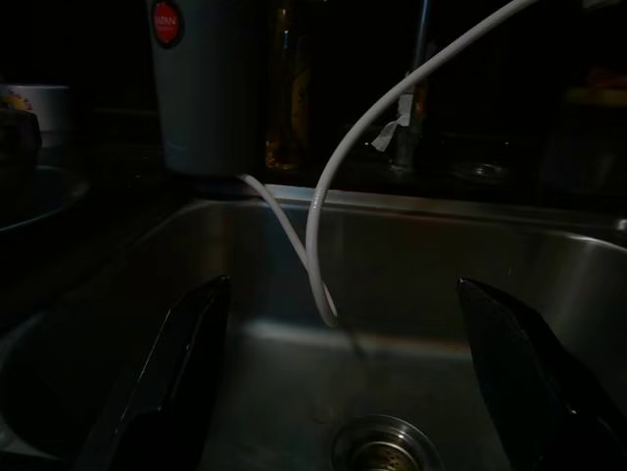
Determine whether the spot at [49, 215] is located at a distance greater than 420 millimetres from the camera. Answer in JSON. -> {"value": false}
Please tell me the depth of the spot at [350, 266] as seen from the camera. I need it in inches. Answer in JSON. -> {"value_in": 19.9}
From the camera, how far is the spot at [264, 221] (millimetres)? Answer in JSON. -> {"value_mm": 489}
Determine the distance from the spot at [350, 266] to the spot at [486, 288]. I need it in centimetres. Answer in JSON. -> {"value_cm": 41.0}
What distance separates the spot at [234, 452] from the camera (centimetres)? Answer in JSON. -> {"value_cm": 39.7}
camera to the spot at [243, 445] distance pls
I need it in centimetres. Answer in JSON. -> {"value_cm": 40.4}
